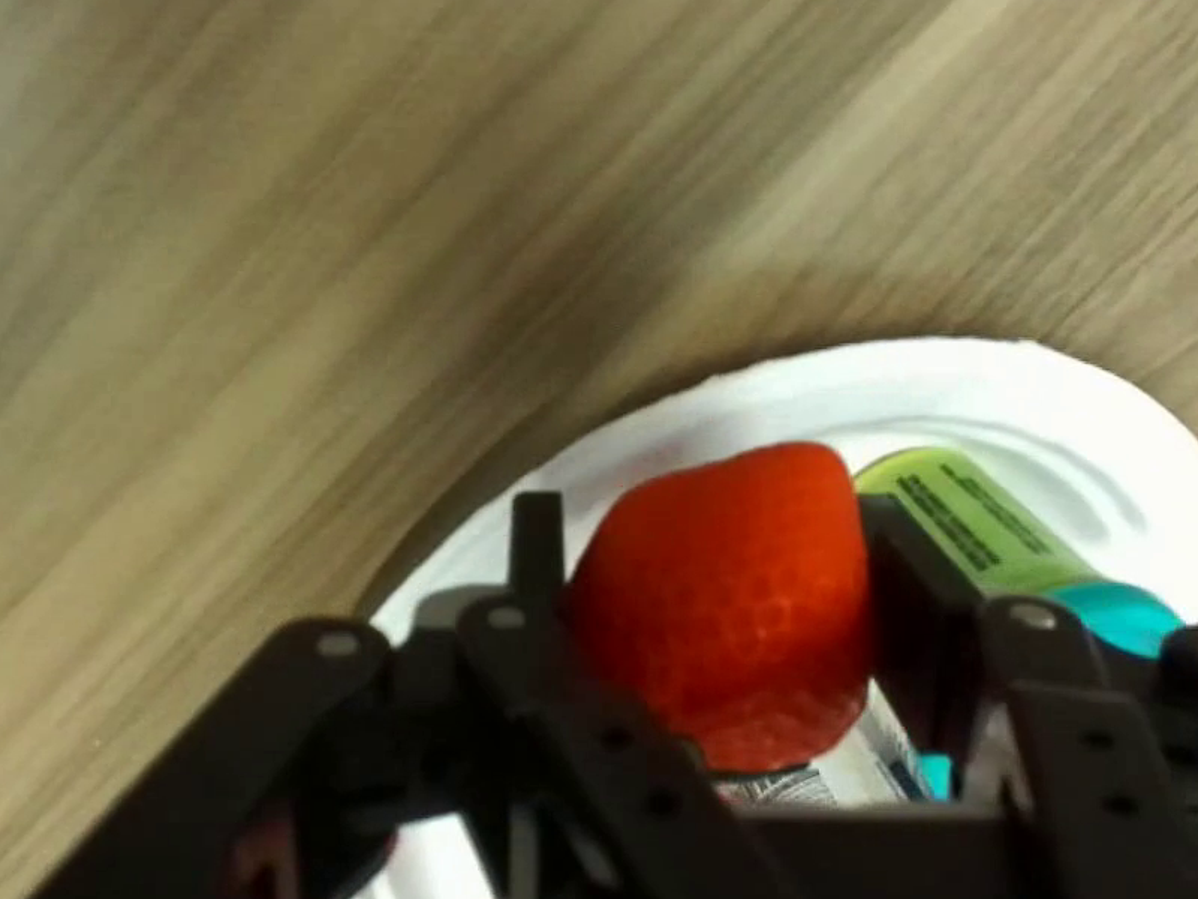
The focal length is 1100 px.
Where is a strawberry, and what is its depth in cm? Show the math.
Pixel: (719, 588)
Opposite edges: (688, 470), (763, 771)
Span in the image = √((763 - 688)² + (771 - 470)²) = 310 px
True span ≈ 4.1 cm
Distance = focal length · true span / span in the image = 1100 · 4.1 / 310 = 14.5 cm
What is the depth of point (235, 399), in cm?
18.5
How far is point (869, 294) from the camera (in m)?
0.204
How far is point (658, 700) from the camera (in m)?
0.138
